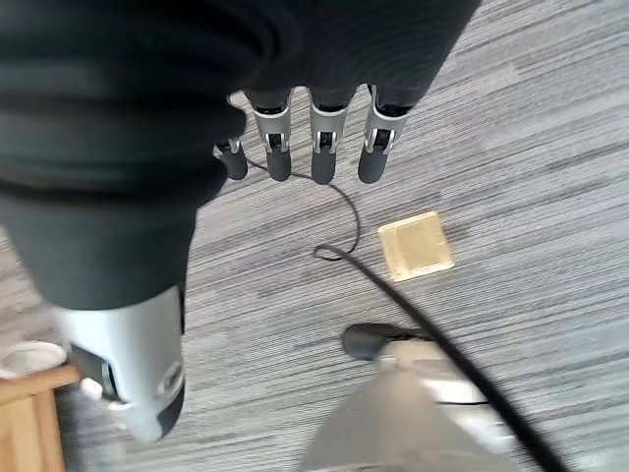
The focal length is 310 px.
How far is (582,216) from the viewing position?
20.54 inches

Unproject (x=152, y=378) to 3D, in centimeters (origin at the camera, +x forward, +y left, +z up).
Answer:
(7.2, 3.4, -2.9)

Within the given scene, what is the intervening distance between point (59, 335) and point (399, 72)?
36.27 inches

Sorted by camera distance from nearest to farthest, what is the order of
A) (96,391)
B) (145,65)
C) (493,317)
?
(145,65) → (96,391) → (493,317)

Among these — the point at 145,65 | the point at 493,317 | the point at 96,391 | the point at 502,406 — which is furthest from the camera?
the point at 493,317

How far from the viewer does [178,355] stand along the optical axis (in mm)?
78

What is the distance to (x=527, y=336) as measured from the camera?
1.740 feet

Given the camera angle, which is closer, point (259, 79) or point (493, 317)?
point (259, 79)

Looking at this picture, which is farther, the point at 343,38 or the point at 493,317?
the point at 493,317

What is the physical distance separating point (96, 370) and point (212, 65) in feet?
0.216

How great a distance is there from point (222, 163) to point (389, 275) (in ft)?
1.757

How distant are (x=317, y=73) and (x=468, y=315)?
0.573 m

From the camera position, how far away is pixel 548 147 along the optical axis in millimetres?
536

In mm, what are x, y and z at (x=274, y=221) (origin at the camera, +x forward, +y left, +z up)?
(628, 51, 60)

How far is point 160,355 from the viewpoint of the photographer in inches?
2.84

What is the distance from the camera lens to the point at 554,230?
0.529 metres

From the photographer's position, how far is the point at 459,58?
22.60 inches

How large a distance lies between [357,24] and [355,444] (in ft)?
0.792

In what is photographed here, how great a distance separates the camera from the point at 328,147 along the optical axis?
0.171 metres

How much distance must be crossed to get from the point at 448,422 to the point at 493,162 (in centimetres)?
48.0

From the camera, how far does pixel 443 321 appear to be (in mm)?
549

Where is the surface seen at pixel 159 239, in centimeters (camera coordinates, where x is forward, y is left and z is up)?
(6.2, 2.8, 0.2)

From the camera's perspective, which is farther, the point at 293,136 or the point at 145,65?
the point at 293,136
